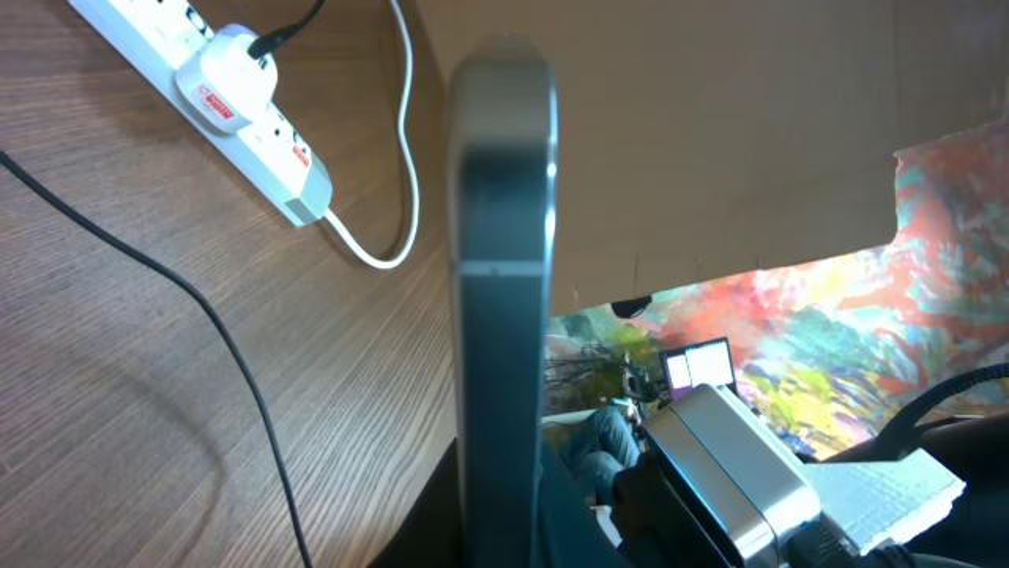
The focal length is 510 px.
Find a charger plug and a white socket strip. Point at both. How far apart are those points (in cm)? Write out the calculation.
Charger plug: pixel (226, 81), depth ≈ 31.5 cm
White socket strip: pixel (155, 30), depth ≈ 31.0 cm
Offset in the image plane ≈ 5.1 cm
Depth offset = 31.5 - 31.0 = 0.5 cm
Total distance = √(offset in the image plane² + depth offset²) = √(5.1² + 0.5²) = 5.1 cm
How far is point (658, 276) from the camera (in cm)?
93.1
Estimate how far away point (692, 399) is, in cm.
14.2
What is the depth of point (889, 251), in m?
2.276
